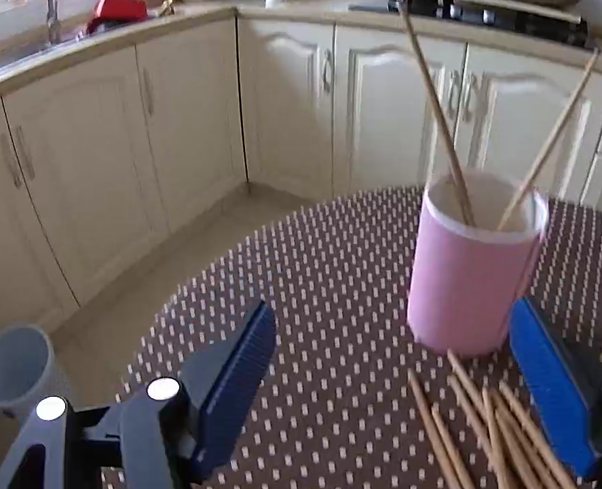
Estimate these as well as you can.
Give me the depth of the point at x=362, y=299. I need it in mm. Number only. 330
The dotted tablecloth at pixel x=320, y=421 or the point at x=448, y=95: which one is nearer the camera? dotted tablecloth at pixel x=320, y=421
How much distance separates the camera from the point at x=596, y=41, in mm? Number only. 921
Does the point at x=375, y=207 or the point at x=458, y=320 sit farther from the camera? point at x=375, y=207
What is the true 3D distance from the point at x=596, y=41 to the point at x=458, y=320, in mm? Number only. 1222
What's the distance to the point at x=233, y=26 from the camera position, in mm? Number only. 1302
